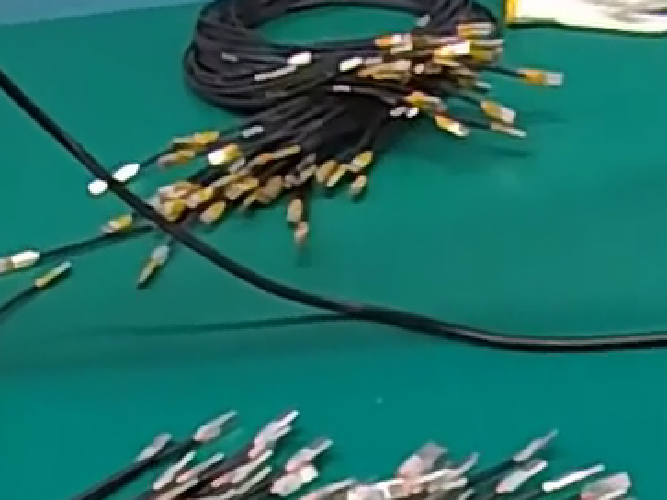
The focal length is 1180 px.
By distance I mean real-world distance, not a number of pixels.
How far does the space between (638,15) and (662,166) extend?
0.257 m

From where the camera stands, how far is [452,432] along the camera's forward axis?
55.6cm

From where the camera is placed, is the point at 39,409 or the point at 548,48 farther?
the point at 548,48

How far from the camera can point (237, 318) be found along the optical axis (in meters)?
0.667

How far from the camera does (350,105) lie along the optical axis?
0.836 m

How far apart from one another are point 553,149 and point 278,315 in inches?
9.23

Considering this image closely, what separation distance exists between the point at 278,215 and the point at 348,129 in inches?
3.66

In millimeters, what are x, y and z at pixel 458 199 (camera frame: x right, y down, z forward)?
(80, -32, 753)

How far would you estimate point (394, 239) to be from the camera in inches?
28.44

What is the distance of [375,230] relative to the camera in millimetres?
733

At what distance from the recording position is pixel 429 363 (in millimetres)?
605

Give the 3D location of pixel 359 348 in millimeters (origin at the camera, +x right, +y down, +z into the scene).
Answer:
(14, 52, 618)

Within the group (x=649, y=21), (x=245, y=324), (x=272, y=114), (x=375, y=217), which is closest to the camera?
(x=245, y=324)

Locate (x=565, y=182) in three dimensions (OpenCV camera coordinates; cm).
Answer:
(14.8, -4.3, 75.4)

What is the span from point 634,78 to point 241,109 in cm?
29.5

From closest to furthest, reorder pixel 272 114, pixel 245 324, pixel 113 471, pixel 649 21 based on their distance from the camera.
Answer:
pixel 113 471, pixel 245 324, pixel 272 114, pixel 649 21

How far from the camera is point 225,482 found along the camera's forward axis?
21.06 inches

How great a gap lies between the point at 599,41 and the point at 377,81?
0.166 metres

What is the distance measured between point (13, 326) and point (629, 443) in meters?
0.366

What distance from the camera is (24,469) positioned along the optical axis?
22.43 inches

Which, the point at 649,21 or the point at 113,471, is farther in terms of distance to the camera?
the point at 649,21

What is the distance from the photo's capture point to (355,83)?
2.723 ft

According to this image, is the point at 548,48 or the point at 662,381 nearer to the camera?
the point at 662,381
